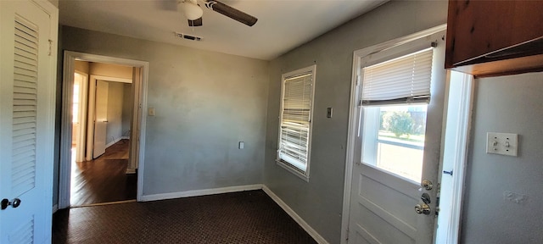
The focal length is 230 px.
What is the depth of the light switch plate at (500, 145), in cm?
110.4
